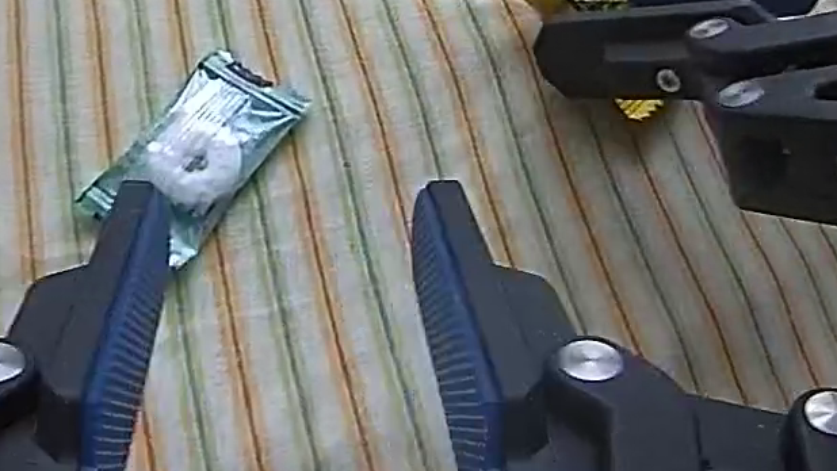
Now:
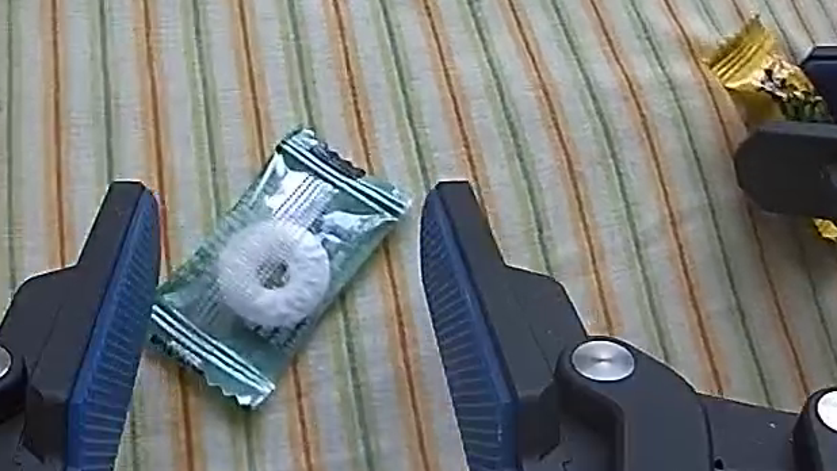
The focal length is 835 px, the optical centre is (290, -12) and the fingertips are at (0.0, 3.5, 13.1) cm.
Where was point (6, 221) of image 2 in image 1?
out of view
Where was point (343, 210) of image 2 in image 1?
[253, 110]
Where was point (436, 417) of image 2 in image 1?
[341, 280]
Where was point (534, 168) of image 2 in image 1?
[420, 74]
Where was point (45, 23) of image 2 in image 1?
out of view
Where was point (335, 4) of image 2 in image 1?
out of view
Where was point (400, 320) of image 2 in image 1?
[305, 199]
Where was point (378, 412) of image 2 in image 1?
[289, 274]
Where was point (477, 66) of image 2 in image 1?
out of view
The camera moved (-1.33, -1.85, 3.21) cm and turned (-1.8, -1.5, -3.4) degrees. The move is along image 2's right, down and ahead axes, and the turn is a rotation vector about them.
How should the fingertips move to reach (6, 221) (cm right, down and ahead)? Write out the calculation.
Match in image 1: out of view, so can't triangulate
Estimated depth ≈ 13.4 cm
Right of the camera ≈ -4.9 cm
Down from the camera ≈ 4.0 cm
Offset = (right, down, depth) − fingertips = (-4.9, 4.0, 13.4) − (0.0, 3.5, 13.1) = (-4.9, 0.5, 0.3) cm
If I closed now, would that point be between the fingertips? maybe
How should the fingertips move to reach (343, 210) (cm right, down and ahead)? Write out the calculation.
Match in image 1: (253, 110)
Lens distortion: small
With the camera's turn undone = (253, 110) rotated by (1.8, 1.5, 3.4) degrees = (269, 81)
Parallax in y = 81 − 210 = -129 px
Pixels from centre = 81 − (-12) = 93 px
Depth = (focal length × move down − pixels from centre × move ahead) / parallax = (835 × (-1.85) − 93 × 3.21) / (-129) = (-1544.75 − 298.53) / (-129) = -1843.28 / (-129) = 14.3 cm
Right of the camera = (x − centre x) × depth / focal length = (343 − 290) × 14.3 / 835 = 0.9 cm
Down from the camera = (y − centre y) × depth / focal length = (210 − (-12)) × 14.3 / 835 = 3.8 cm
Offset = (right, down, depth) − fingertips = (0.9, 3.8, 14.3) − (0.0, 3.5, 13.1) = (0.9, 0.3, 1.2) cm
If I closed now, would that point be between the fingertips? maybe
